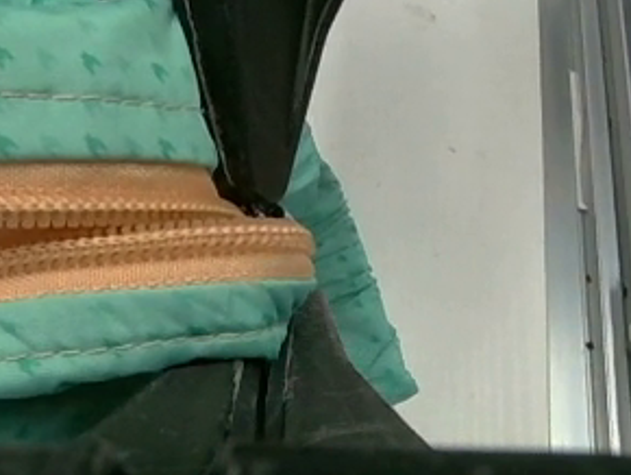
the spot at pixel (175,223) z distance from camera (cm) = 10.4
the spot at pixel (608,445) distance from viewpoint (cm) = 30.7
farthest of the spot at pixel (144,125) and the spot at pixel (497,96) = spot at pixel (497,96)
true distance the spot at pixel (192,388) to the spot at pixel (582,38) (cm) = 34.8
the spot at pixel (497,96) to the spot at pixel (608,445) dist (cm) = 14.7
nearer of the spot at pixel (495,214) and the spot at pixel (582,38) = spot at pixel (495,214)
direct distance the spot at pixel (495,214)–the spot at pixel (175,223) (cm) = 24.7
estimated depth of the spot at pixel (192,388) (cm) = 9.7
